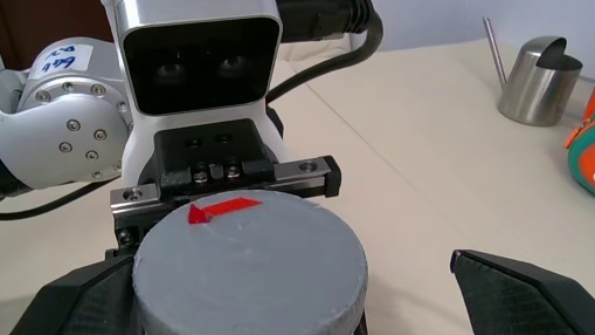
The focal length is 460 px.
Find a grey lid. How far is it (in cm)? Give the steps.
Location: (253, 293)
Edge pixels: (133, 285), (366, 285)
Size in pixels = 366 - 133 = 233 px
True size ≈ 4.7 cm
Distance from the camera = focal length × true size / size in pixels = 460 × 4.7 / 233 = 9.3 cm
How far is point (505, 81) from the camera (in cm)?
63.9
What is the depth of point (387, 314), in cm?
33.5
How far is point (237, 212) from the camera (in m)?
0.111
